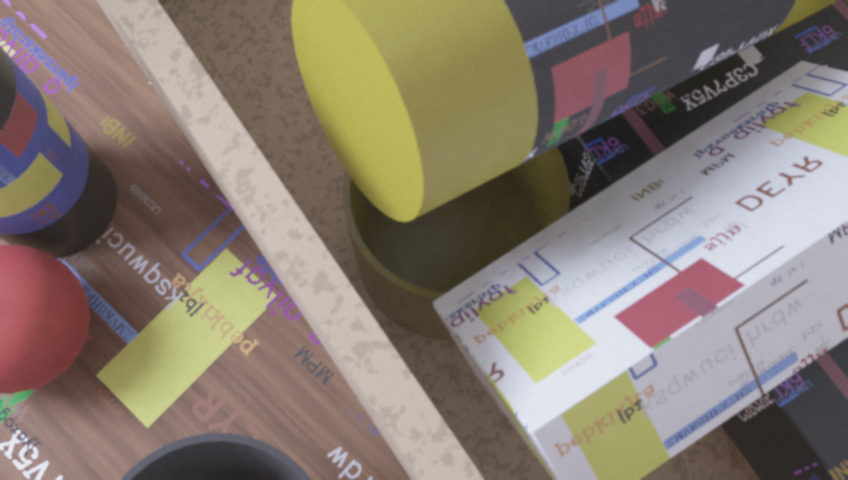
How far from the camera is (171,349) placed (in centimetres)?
42.0

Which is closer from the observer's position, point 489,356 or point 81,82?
point 489,356

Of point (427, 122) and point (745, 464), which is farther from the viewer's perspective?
point (745, 464)

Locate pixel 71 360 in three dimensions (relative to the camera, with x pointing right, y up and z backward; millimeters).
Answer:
(-156, -53, -395)

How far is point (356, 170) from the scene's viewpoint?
0.958ft

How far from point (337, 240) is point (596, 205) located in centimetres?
15.2

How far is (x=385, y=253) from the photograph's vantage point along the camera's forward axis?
0.43 metres

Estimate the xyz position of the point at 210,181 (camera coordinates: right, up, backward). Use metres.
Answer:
(-0.107, 0.029, -0.446)

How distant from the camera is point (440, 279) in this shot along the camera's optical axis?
0.42 m

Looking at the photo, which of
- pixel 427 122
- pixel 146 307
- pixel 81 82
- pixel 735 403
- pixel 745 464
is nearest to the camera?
pixel 427 122

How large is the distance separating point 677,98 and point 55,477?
31.9 cm

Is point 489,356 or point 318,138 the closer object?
point 489,356

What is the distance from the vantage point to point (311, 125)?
452mm

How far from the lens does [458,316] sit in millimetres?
310

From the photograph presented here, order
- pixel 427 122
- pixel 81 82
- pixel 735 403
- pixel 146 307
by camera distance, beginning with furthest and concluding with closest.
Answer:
pixel 81 82, pixel 146 307, pixel 735 403, pixel 427 122

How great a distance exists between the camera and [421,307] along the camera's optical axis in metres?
0.36

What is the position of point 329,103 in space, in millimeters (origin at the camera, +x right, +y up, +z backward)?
(-30, 44, -285)

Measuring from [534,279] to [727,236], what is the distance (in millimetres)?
65

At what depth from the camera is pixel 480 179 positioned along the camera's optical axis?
267 millimetres

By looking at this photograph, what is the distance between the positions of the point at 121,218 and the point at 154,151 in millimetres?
38

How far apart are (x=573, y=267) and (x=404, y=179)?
7.5cm

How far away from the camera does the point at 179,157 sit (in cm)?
45.0

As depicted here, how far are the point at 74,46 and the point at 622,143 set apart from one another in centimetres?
29.4
